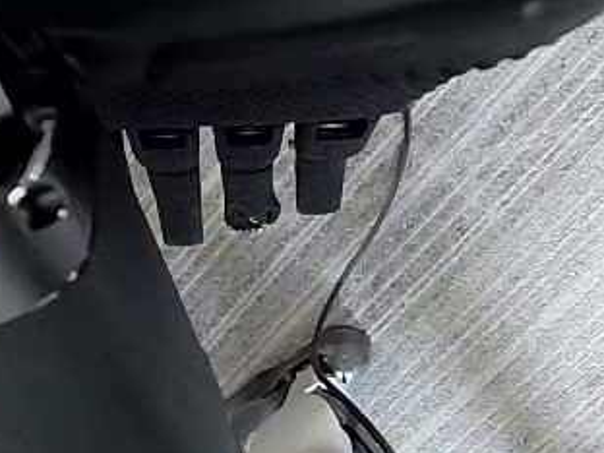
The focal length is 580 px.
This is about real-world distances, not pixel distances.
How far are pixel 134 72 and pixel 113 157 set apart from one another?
18mm

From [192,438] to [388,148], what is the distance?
52.5 centimetres

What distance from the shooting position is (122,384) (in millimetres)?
94

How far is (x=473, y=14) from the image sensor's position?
0.260ft

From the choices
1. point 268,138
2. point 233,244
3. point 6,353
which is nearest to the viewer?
point 6,353

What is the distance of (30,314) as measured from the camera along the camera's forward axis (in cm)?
8.1

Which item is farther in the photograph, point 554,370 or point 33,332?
point 554,370

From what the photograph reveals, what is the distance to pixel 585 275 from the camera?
0.630 metres

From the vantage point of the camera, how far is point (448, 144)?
0.620 metres

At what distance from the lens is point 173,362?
0.104 m

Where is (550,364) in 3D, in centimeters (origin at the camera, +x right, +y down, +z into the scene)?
(24.1, 14.0, 63.1)

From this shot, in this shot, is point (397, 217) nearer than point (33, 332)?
No

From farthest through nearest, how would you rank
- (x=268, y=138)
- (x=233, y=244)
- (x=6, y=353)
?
(x=233, y=244) > (x=268, y=138) > (x=6, y=353)

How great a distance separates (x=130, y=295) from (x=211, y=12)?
4.7 cm

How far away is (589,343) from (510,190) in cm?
16.9

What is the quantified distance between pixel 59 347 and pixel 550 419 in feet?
2.104

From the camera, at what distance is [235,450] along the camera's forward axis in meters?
0.125

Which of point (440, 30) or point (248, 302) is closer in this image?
point (440, 30)

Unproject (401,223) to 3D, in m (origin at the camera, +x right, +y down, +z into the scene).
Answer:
(0.096, -0.001, 0.619)

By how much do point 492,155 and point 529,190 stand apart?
0.159ft

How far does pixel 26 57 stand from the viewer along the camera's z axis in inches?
2.94

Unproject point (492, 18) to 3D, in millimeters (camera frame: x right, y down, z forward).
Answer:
(22, -25, 81)

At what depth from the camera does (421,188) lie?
24.35 inches
